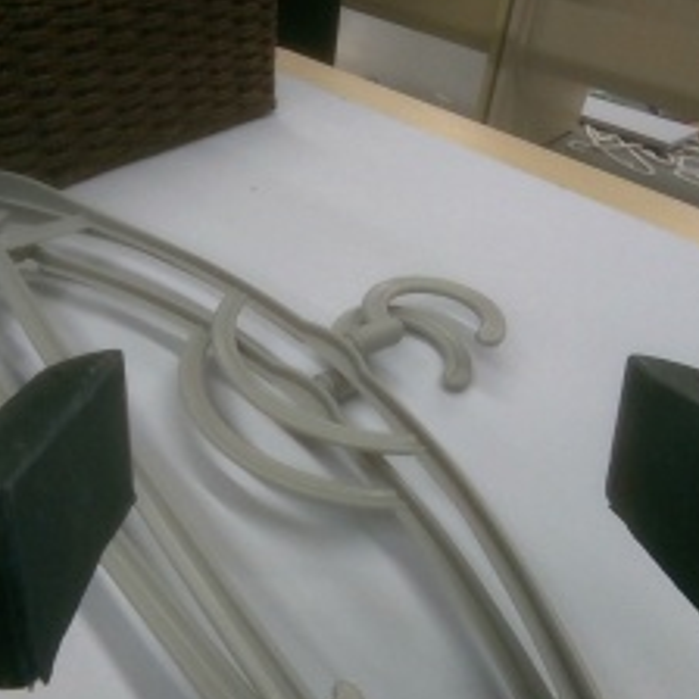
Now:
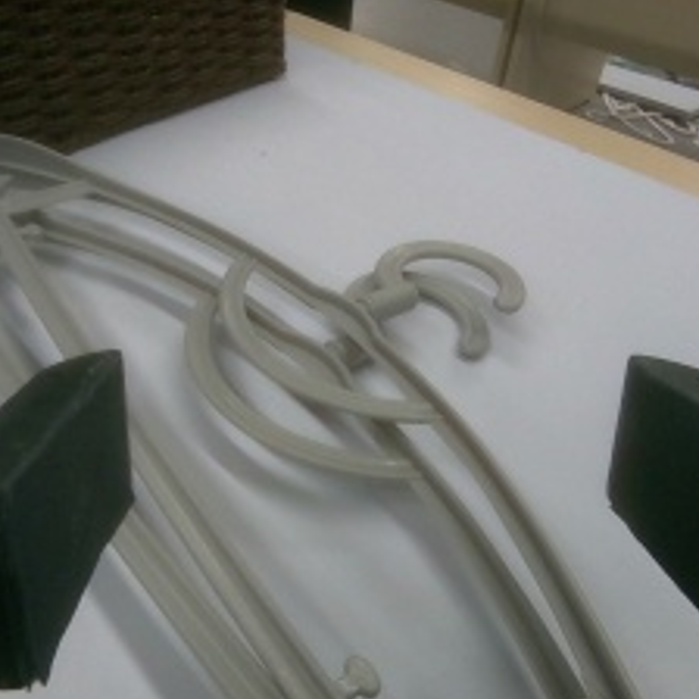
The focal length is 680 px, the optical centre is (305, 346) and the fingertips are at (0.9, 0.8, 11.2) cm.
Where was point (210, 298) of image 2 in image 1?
[203, 331]
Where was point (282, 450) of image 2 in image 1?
[273, 481]
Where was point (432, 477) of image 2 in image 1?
[416, 507]
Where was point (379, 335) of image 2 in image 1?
[365, 369]
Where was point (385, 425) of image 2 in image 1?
[372, 457]
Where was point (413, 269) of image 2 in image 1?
[398, 304]
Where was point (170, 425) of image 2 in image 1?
[164, 456]
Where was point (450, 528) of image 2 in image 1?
[434, 556]
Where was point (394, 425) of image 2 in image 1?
[381, 457]
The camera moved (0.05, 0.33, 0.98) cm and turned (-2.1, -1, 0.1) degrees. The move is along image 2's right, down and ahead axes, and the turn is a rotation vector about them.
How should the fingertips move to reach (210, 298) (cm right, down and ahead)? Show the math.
Match in image 1: (203, 331)
Lens distortion: small
Corrected for the turn = (203, 331) rotated by (2.1, 1, -0.1) degrees = (215, 306)
Shift in y = 306 − 298 = 8 px, too small to triangulate
Depth by eye ≈ 28.7 cm
Right of the camera = (x − centre x) × depth ÷ focal length = (210 − 305) × 28.7 ÷ 680 = -4.0 cm
Down from the camera = (y − centre y) × depth ÷ focal length = (298 − 346) × 28.7 ÷ 680 = -2.0 cm
From the fingertips = (right, down, depth) − fingertips = (-4.0, -2.0, 28.7) − (0.9, 0.8, 11.2) = (-4.9, -2.8, 17.5) cm
Between the fingers? no
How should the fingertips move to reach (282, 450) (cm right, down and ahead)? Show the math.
Match in image 1: (273, 481)
Lens distortion: small
Corrected for the turn = (273, 481) rotated by (2.1, 1, -0.1) degrees = (285, 455)
Shift in y = 455 − 450 = 5 px, too small to triangulate
Depth by eye ≈ 22.9 cm
Right of the camera = (x − centre x) × depth ÷ focal length = (282 − 305) × 22.9 ÷ 680 = -0.8 cm
Down from the camera = (y − centre y) × depth ÷ focal length = (450 − 346) × 22.9 ÷ 680 = 3.5 cm
From the fingertips = (right, down, depth) − fingertips = (-0.8, 3.5, 22.9) − (0.9, 0.8, 11.2) = (-1.7, 2.7, 11.7) cm
Between the fingers? no
